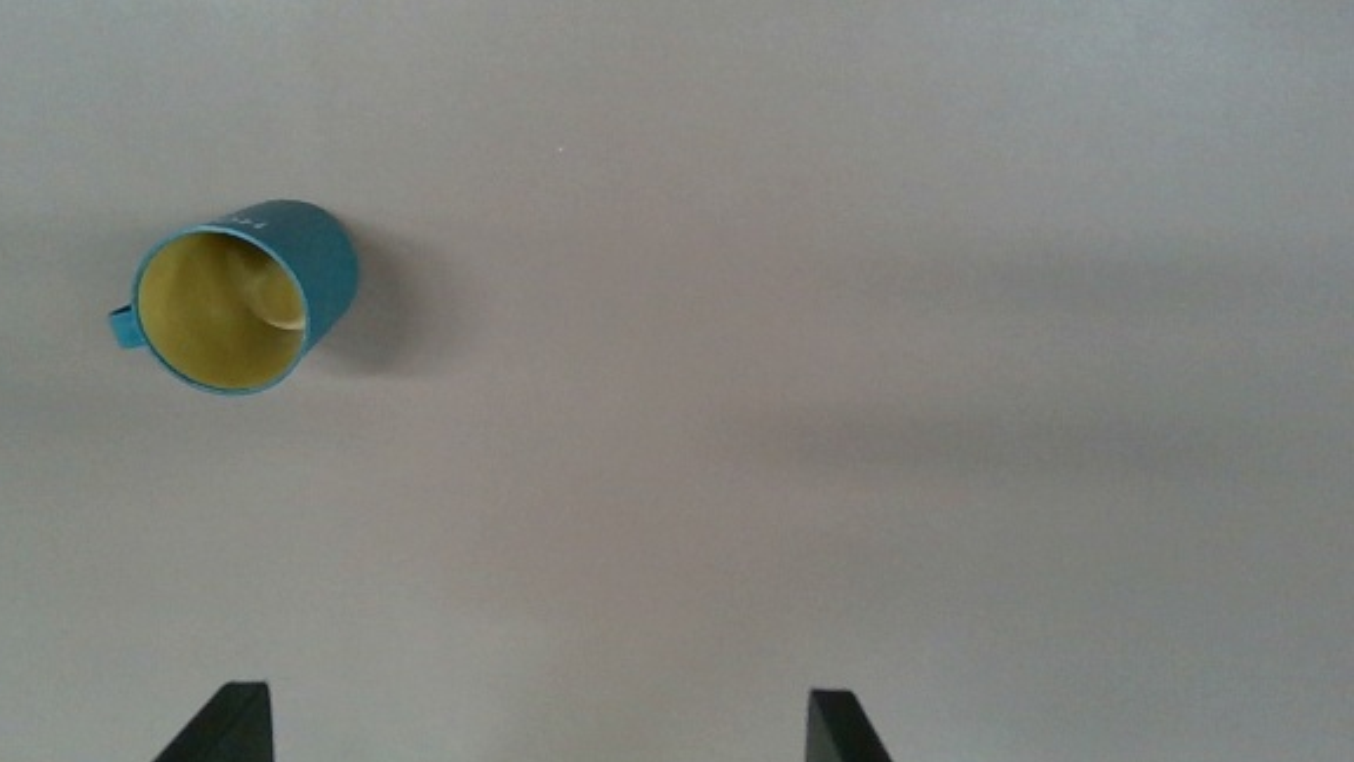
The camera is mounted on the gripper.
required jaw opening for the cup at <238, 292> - 113mm.
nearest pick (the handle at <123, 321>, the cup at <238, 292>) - The handle.
